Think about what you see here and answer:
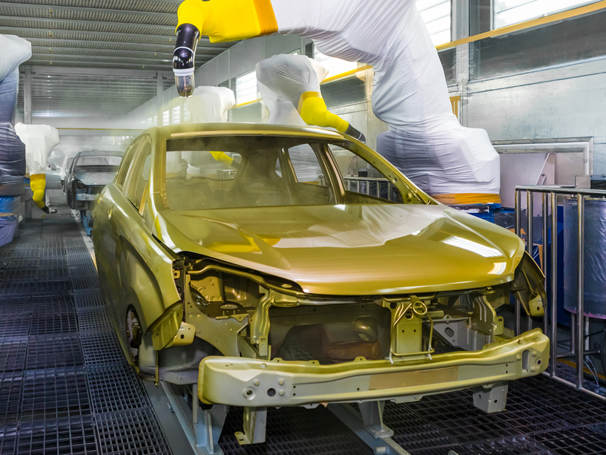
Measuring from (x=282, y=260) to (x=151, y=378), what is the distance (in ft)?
2.67

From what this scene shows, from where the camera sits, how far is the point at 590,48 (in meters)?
4.56

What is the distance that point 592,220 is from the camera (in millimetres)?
3598

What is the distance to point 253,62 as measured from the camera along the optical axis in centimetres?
1290

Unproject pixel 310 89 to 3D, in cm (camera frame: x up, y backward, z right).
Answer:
(145, -596, 8)

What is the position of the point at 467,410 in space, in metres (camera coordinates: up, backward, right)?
(-0.99, -3.04, 0.89)

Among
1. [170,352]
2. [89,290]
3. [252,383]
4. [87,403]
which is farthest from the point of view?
[89,290]

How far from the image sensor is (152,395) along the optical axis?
3.19 m

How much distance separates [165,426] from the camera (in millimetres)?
2823

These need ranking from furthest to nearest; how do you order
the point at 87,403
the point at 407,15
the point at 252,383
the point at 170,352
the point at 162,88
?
the point at 162,88 > the point at 407,15 > the point at 87,403 > the point at 170,352 > the point at 252,383

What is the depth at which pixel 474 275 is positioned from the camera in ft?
7.02

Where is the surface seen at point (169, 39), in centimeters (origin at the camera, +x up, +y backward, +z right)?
(458, -1379, -326)

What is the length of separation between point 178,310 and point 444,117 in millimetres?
3039

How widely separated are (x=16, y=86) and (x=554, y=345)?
720 cm

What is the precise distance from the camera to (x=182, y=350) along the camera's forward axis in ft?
7.63

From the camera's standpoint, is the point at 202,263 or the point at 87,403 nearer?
the point at 202,263

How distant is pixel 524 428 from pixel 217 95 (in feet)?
25.1

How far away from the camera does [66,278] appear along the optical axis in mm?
6232

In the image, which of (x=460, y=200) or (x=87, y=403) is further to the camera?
(x=460, y=200)

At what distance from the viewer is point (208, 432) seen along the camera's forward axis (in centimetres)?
249

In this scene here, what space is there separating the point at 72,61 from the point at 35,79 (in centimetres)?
164

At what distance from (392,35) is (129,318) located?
2889mm

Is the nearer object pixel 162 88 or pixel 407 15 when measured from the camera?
pixel 407 15
